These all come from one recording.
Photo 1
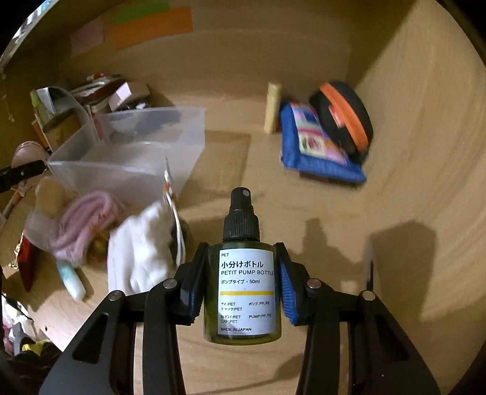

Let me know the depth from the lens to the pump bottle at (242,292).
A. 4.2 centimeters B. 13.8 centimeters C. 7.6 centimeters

C. 7.6 centimeters

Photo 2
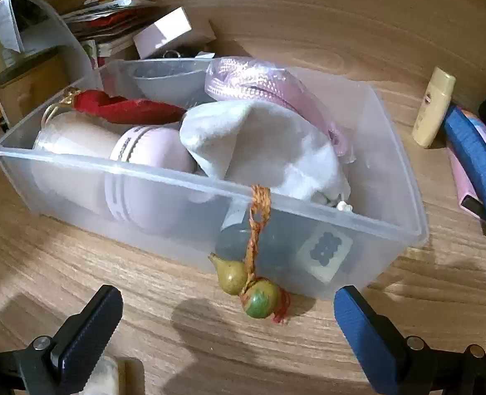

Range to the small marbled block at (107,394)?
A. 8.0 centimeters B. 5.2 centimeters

A. 8.0 centimeters

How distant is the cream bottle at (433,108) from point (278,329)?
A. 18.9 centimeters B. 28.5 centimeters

B. 28.5 centimeters

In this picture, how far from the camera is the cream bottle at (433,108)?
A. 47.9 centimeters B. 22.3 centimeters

B. 22.3 centimeters

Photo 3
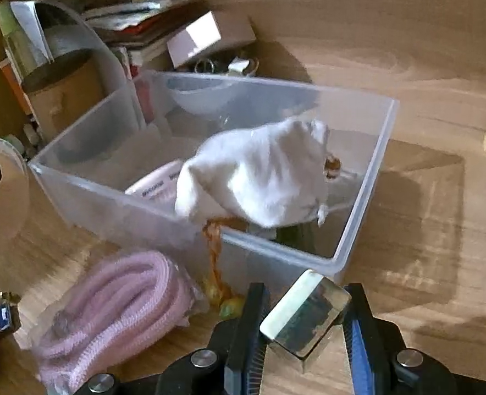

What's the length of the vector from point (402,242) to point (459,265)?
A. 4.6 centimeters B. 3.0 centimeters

A. 4.6 centimeters

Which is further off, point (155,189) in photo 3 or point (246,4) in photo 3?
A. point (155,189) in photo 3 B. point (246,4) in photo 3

B. point (246,4) in photo 3

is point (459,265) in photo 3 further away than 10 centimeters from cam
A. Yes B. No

A. Yes

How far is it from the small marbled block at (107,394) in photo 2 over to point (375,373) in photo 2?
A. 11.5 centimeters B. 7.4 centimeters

A. 11.5 centimeters

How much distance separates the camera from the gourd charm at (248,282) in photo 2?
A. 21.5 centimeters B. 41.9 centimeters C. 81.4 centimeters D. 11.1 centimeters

D. 11.1 centimeters

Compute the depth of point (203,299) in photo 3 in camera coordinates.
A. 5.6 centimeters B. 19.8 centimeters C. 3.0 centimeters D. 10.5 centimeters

B. 19.8 centimeters

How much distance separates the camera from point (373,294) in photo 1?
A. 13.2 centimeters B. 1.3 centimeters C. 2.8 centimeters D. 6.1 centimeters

D. 6.1 centimeters

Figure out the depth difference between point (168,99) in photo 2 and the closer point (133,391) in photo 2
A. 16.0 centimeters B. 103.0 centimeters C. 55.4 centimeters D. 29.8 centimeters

A. 16.0 centimeters

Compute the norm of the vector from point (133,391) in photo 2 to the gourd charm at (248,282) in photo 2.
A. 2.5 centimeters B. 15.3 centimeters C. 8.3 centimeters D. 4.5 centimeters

C. 8.3 centimeters

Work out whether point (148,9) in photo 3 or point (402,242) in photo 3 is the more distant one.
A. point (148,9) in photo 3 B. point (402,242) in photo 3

A. point (148,9) in photo 3

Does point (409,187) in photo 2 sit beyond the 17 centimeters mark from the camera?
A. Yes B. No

B. No

